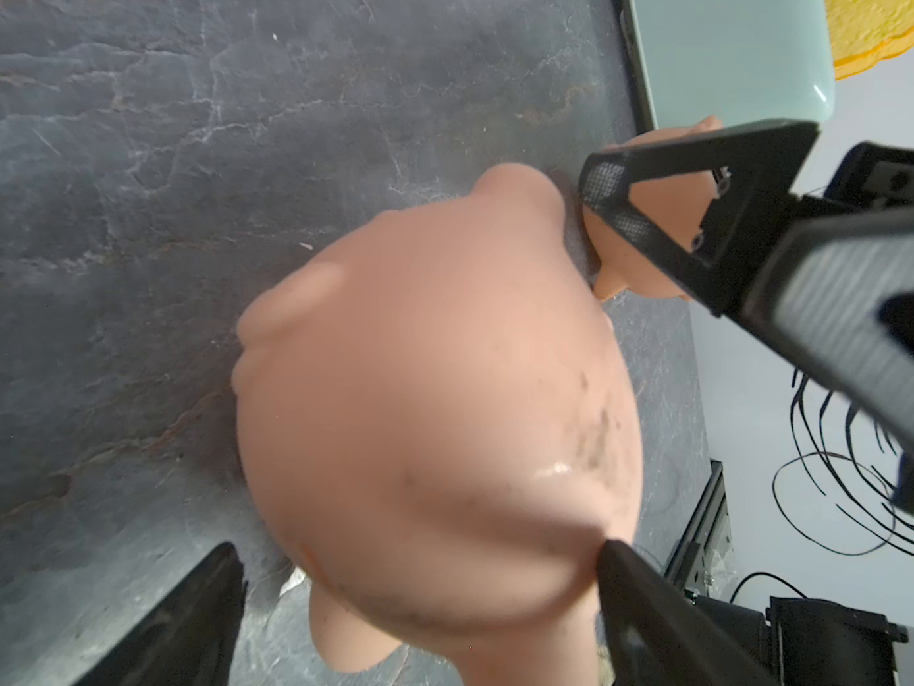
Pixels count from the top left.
To aim directly at the peach-tan piggy bank at pixel (441,429), the end effector must shift, in its own camera frame, up.
